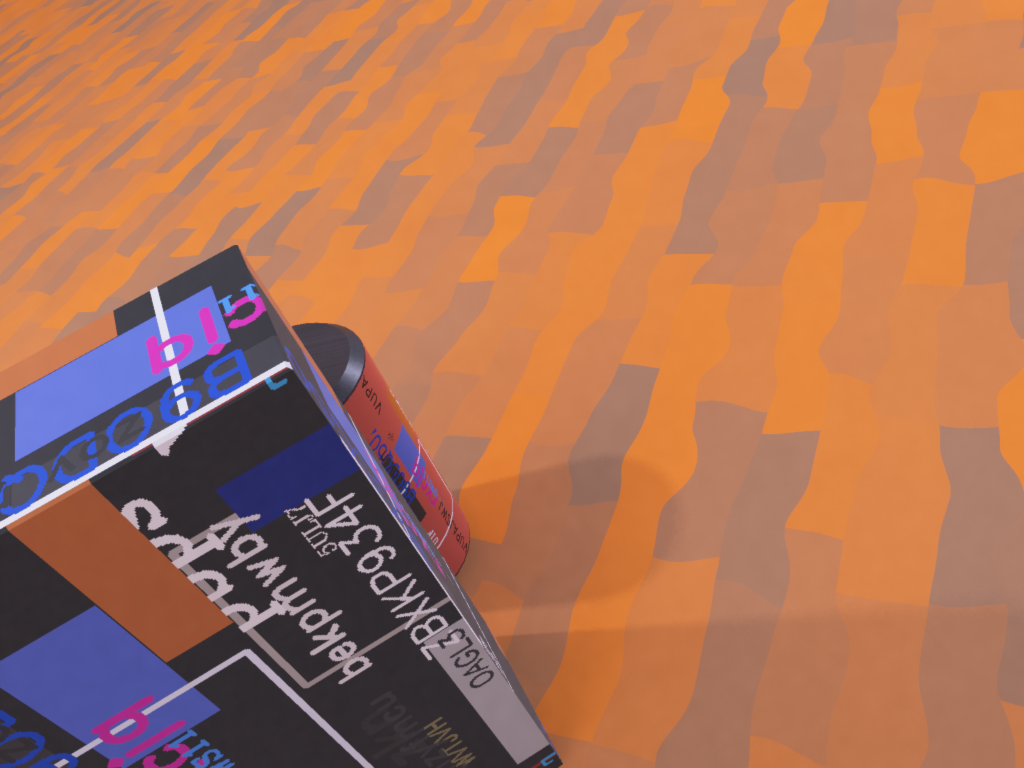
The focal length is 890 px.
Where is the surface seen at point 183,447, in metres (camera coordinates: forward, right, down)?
(0.184, -0.068, 0.013)

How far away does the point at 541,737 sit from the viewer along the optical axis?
30.4cm

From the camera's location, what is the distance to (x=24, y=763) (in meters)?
0.212

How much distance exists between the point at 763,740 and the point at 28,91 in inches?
48.91

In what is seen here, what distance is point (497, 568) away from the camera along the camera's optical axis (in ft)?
1.283

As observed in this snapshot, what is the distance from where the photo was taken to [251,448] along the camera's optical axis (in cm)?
19.1

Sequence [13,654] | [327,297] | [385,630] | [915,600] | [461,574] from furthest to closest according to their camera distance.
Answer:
[327,297]
[461,574]
[915,600]
[385,630]
[13,654]

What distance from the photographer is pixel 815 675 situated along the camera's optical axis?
1.032 ft

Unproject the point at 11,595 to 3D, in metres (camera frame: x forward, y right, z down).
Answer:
(0.185, -0.105, 0.044)

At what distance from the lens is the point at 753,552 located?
35.6 cm

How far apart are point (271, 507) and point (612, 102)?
522 millimetres

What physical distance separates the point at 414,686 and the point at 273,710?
41mm

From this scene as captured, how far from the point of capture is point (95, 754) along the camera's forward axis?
0.220 meters

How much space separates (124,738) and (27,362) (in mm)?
97

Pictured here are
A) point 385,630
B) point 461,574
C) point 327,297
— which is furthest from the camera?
point 327,297

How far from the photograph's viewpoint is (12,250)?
2.677ft

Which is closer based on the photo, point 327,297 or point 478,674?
point 478,674

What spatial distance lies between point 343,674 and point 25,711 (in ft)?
0.251

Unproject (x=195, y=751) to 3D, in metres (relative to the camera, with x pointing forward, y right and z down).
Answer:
(0.235, -0.084, 0.097)

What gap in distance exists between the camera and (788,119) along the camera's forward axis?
1.845 feet

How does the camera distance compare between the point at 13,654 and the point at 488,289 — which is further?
the point at 488,289

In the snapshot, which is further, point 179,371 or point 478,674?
point 478,674

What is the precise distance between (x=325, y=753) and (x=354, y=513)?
9.1 centimetres
